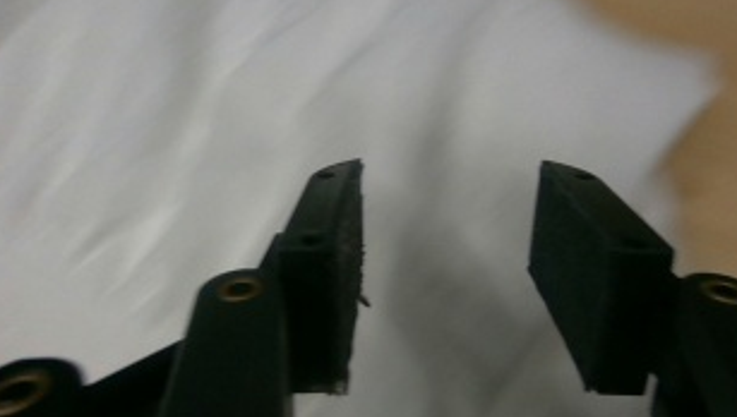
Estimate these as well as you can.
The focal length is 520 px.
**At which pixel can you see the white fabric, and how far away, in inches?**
x=133, y=135, 7.9 inches

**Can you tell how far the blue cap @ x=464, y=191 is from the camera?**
Can't see any blue cap.

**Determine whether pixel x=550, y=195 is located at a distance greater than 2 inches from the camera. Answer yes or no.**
Yes.

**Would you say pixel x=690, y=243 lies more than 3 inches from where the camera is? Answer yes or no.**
Yes.

